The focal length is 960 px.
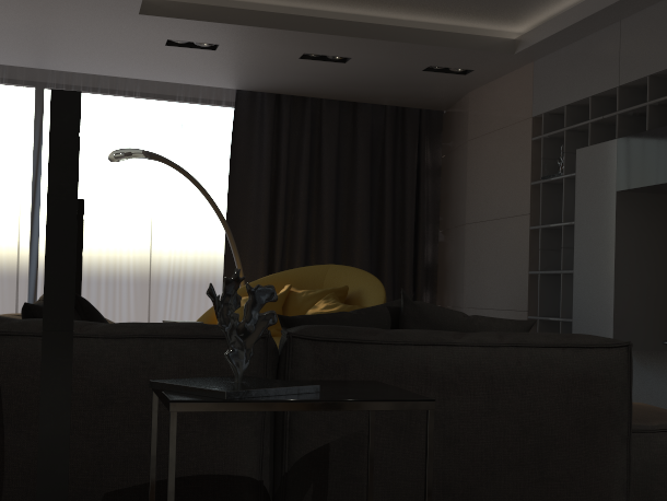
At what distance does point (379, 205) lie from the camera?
892cm

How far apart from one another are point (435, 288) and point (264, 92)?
242 centimetres

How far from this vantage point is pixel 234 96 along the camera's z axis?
878 cm

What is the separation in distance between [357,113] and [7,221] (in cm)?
317

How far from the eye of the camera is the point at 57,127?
7.65 feet

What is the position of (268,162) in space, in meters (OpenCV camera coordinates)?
(-0.57, -0.77, 8.42)

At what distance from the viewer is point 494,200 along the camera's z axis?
24.5 feet

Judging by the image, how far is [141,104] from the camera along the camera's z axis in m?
8.48

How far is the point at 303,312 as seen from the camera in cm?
679

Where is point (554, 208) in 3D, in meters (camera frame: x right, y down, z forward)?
(1.56, -0.30, 6.76)

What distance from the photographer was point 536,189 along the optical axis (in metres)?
6.91

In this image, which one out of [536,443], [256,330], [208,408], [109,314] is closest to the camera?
[208,408]

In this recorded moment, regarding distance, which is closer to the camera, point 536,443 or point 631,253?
point 536,443

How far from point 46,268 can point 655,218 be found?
14.6 ft

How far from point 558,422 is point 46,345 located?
1.44 metres

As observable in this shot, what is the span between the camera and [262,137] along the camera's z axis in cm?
844

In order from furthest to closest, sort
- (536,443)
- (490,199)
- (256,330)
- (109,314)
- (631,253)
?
(109,314)
(490,199)
(631,253)
(536,443)
(256,330)

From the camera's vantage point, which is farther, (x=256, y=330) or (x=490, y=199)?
(x=490, y=199)

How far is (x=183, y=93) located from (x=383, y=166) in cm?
192

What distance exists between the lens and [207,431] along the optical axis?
8.76 ft

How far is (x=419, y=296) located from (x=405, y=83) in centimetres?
213

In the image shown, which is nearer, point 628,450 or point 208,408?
point 208,408

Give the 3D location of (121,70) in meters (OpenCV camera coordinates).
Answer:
(-1.67, -1.42, 7.67)
